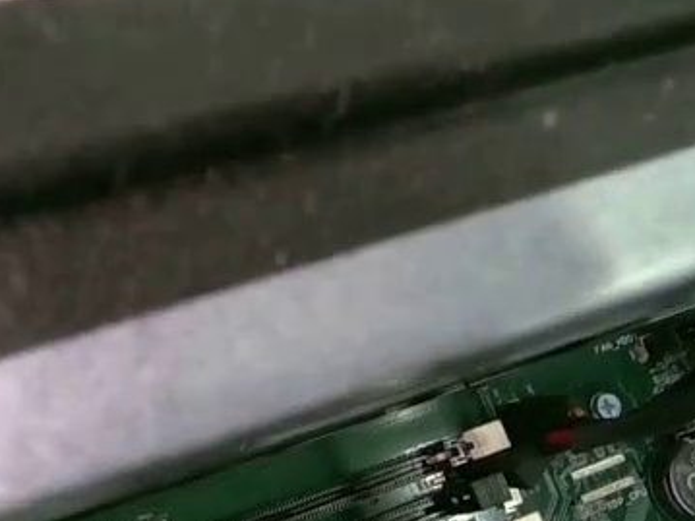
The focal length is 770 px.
**Question:** The surface at x=690, y=399 closer than the case wall @ x=235, y=299?
**Answer:** No.

**Question:** Depth estimate for the surface at x=591, y=122, please. Reply in plain English.
**Answer:** The surface at x=591, y=122 sits about 3.4 cm away.

**Question:** need distance the case wall @ x=235, y=299 to the surface at x=302, y=461
Reply in plain English.
**Answer:** About 15.0 cm apart.

**Question:** What is the true 3D distance from the surface at x=690, y=399 to the surface at x=370, y=349? Reply in plain English.
**Answer:** Roughly 12.9 cm in a straight line.

**Question:** What is the true 3D distance from the surface at x=591, y=122 to the surface at x=591, y=196? Reply in plain English.
**Answer:** I'd say 0.3 cm.

**Question:** Which would the camera see as farther away: the surface at x=659, y=454 or the surface at x=370, y=349? Reply in plain English.
**Answer:** It would be the surface at x=659, y=454.

